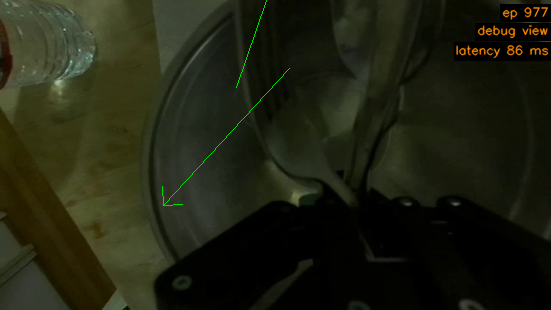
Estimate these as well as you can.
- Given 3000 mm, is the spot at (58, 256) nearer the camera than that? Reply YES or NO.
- YES.
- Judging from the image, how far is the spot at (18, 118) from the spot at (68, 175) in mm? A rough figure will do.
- 72 mm.
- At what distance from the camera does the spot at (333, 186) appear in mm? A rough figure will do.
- 143 mm.
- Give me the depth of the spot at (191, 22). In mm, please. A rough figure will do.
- 283 mm.
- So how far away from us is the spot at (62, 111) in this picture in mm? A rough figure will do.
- 316 mm.
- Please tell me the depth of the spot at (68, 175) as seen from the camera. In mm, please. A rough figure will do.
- 339 mm.
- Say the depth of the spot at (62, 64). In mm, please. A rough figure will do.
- 255 mm.
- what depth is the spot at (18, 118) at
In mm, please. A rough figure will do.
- 320 mm.
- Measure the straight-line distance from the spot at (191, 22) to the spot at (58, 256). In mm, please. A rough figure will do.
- 1606 mm.
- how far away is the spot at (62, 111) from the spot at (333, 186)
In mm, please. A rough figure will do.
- 302 mm.
